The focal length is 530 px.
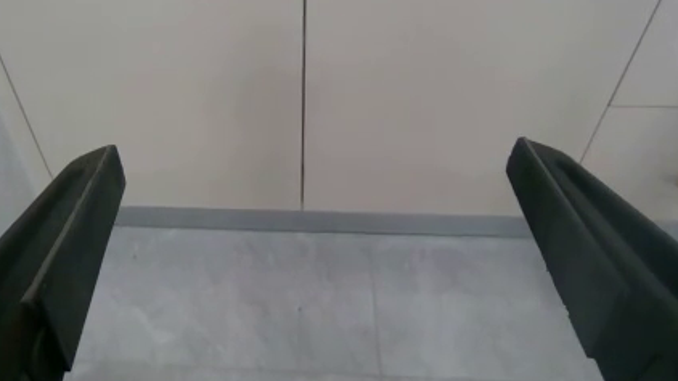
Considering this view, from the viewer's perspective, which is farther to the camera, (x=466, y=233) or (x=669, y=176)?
(x=466, y=233)

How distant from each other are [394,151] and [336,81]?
157mm

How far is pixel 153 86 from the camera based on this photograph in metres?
0.695

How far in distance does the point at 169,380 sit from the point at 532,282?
0.638 meters

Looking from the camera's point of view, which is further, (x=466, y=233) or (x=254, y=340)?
(x=466, y=233)

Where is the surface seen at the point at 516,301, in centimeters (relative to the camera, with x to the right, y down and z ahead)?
(29.8, 18.9, 93.1)

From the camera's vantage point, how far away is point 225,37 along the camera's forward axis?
0.649 metres

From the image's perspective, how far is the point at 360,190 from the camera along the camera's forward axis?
2.826 feet

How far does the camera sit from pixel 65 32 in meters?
0.629

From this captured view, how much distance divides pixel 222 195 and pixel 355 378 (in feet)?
1.182

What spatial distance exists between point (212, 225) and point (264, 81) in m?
0.395

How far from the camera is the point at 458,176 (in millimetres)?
841

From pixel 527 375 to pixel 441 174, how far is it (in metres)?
0.337

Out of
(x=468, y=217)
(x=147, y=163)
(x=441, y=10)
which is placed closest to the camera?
(x=441, y=10)

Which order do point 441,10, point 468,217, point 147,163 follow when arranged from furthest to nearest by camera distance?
point 468,217
point 147,163
point 441,10

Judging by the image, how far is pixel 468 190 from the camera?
867mm

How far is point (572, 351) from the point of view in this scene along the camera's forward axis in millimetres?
876

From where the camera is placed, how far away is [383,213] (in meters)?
0.901

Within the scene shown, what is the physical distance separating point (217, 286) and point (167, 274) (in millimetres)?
98

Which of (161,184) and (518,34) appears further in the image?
(161,184)

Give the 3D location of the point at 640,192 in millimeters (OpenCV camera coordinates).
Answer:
(473, 2, 881)

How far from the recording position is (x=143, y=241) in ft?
3.186

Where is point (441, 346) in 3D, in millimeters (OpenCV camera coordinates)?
(160, 251, 865)
